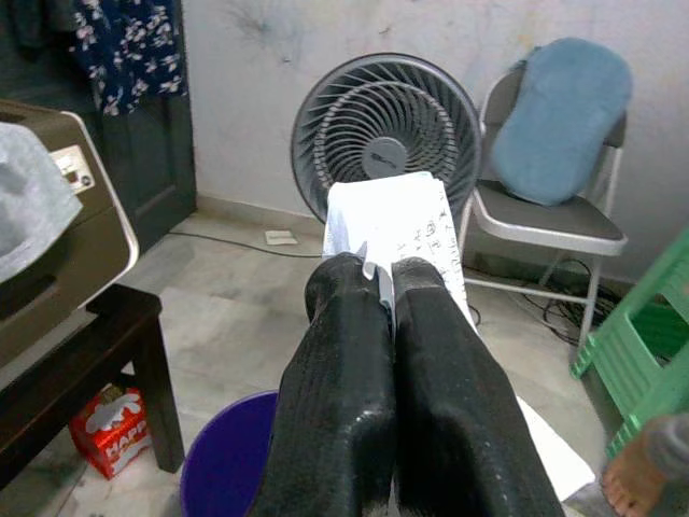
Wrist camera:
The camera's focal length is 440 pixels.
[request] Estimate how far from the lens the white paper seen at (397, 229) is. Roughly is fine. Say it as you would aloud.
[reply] Twelve centimetres
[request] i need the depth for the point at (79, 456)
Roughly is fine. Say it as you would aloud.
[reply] Eighty-seven centimetres
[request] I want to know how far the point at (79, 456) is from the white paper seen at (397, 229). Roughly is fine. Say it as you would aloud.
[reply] One hundred centimetres
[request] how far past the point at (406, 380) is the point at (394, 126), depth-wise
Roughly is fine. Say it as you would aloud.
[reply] Fifty centimetres
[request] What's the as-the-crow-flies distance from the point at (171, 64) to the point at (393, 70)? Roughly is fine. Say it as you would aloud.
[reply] Ninety-two centimetres
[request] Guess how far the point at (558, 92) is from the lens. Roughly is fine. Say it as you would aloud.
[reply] One hundred fifteen centimetres
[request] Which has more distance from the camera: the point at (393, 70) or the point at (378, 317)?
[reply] The point at (393, 70)
